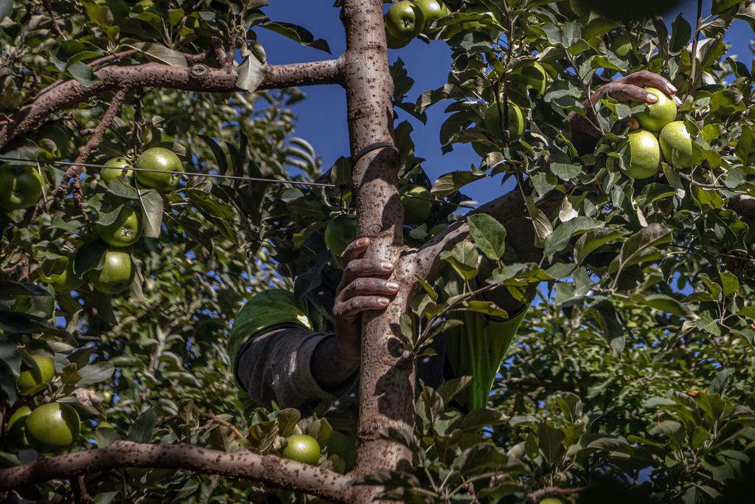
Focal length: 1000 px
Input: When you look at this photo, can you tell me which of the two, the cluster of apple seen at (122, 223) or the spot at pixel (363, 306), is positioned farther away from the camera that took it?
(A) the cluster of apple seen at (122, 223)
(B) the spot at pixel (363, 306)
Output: A
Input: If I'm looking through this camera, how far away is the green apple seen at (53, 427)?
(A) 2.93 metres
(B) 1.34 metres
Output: B
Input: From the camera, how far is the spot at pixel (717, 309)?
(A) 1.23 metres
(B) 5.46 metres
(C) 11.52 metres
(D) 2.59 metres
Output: A
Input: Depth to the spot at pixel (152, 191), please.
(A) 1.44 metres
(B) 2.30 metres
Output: A
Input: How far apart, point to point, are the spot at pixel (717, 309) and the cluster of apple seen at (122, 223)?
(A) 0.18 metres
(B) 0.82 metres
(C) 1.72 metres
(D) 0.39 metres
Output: B
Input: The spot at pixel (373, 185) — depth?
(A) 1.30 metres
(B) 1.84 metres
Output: A
